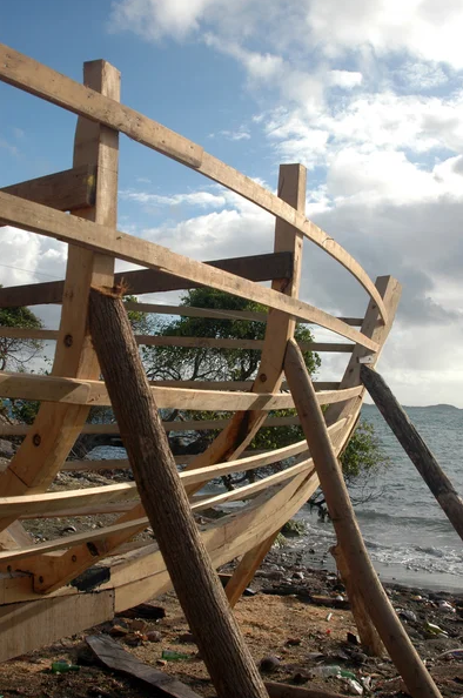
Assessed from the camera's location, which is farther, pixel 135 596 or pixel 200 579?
pixel 135 596

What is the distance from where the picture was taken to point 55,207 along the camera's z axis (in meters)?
2.90

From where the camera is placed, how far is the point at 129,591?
3.70 m

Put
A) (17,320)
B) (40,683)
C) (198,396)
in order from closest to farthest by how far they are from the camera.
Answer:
(198,396) < (40,683) < (17,320)

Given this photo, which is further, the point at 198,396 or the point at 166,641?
the point at 166,641

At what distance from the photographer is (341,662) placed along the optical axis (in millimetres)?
5473

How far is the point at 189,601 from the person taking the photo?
2738 millimetres

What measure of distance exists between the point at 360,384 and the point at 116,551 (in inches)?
104

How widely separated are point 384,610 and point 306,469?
1187 millimetres

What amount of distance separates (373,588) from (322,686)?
1086mm

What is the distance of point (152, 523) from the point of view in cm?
280

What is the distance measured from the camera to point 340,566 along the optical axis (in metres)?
6.20

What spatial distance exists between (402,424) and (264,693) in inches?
131

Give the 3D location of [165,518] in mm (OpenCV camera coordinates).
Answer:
(-254, 651, 2760)

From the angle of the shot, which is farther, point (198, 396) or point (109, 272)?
point (198, 396)

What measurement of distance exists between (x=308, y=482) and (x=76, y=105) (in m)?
3.56

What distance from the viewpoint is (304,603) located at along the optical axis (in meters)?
7.58

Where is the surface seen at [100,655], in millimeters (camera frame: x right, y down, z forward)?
(-868, 2029, 4773)

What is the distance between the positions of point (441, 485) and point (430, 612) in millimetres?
3693

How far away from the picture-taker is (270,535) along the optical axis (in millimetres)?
5316

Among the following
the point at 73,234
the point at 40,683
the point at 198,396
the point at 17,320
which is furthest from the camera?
the point at 17,320

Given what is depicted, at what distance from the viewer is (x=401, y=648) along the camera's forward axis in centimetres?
404

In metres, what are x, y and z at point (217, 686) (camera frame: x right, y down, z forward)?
(-0.05, 1.28, 2.74)
